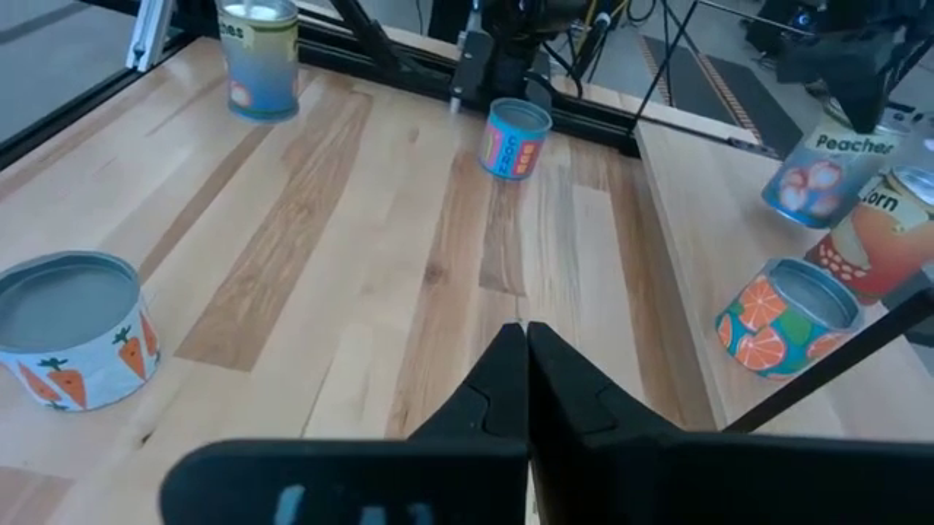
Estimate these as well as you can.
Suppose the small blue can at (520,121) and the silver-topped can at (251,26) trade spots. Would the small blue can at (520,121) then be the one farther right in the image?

No.

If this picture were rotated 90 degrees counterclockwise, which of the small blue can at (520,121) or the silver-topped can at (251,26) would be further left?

The silver-topped can.

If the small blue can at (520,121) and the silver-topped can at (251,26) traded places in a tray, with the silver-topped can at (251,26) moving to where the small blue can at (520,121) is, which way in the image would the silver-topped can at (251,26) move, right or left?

Right.

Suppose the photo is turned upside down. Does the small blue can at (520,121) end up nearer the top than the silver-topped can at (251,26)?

Yes.

